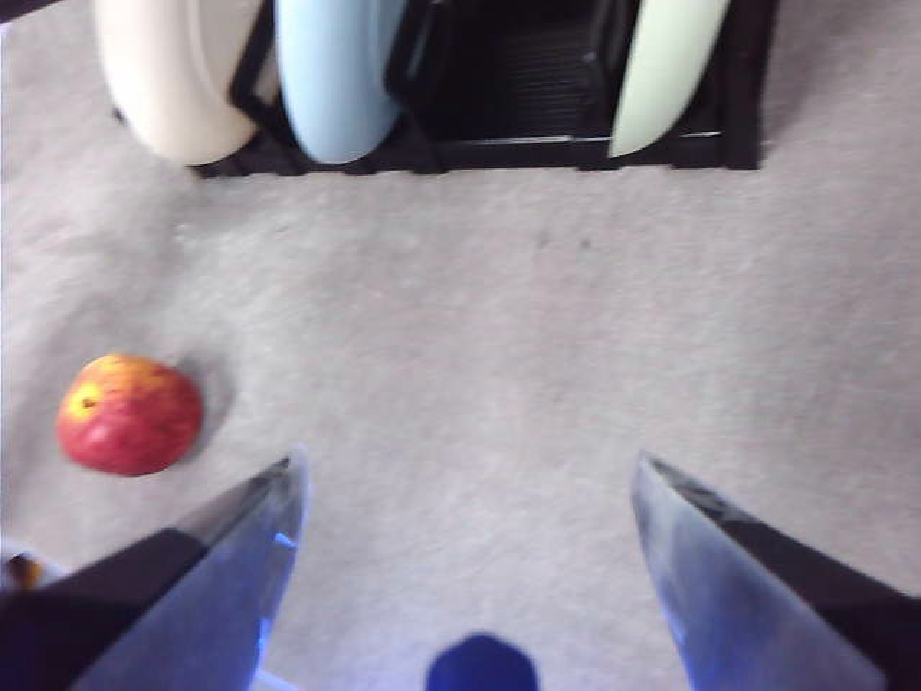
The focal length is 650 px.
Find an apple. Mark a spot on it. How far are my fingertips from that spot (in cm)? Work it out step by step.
Where the fingertips would meet: pixel (471, 468), depth ~ 13.4 cm
Apple: pixel (130, 416), depth ~ 37.3 cm
Forward = object depth - fingertip depth = 37.3 - 13.4 = 23.9 cm
Right of the fingertips ~ -19.5 cm
Down from the fingertips ~ 1.6 cm
Distance = sqrt(forward**2 + right**2 + down**2) = sqrt(23.9**2 + (-19.5)**2 + 1.6**2) = 30.9 cm
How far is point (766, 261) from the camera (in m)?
0.300
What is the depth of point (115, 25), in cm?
32.2
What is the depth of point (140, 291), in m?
0.492
